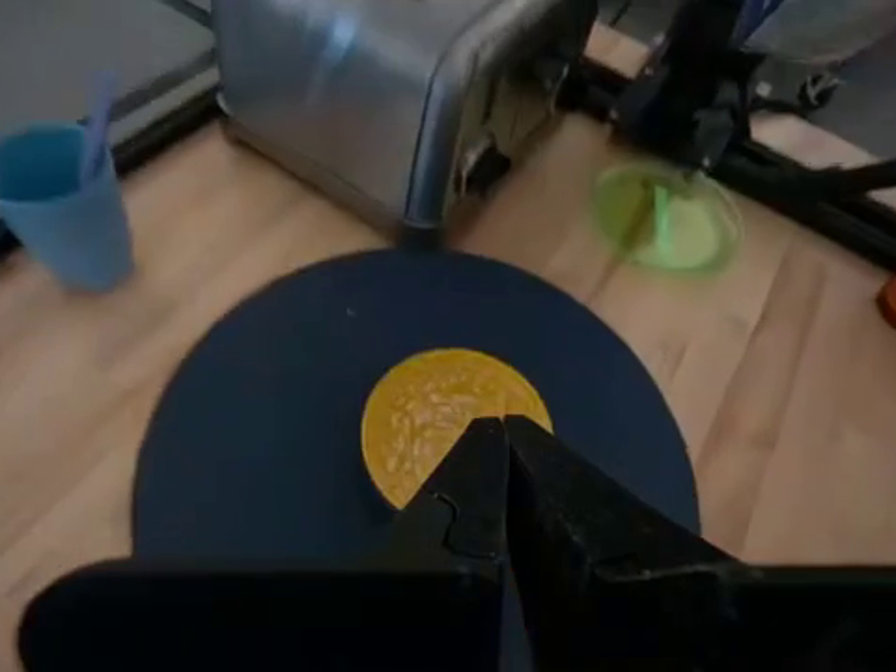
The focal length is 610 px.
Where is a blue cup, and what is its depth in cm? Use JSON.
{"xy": [62, 213], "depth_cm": 37.8}
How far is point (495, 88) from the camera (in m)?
0.444
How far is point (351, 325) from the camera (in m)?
0.473
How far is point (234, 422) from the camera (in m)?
0.416
